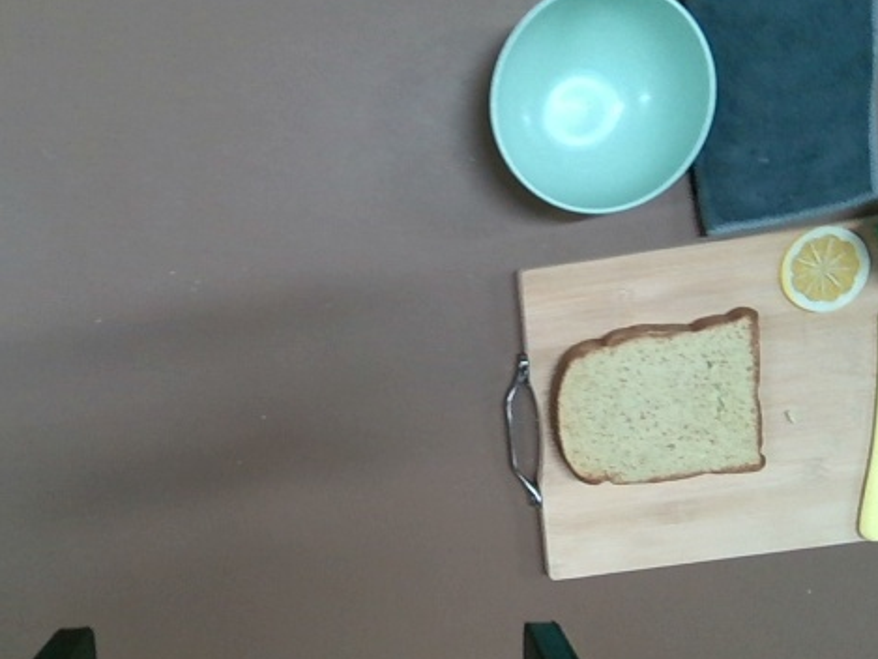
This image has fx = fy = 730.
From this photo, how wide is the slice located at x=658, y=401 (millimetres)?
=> 142 mm
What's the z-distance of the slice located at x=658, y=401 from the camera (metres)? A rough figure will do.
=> 0.50 m
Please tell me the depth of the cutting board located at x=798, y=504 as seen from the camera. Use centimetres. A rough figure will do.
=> 53 cm
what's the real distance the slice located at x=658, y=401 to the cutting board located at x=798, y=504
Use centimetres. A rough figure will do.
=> 14 cm
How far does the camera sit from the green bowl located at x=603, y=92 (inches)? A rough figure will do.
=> 18 in
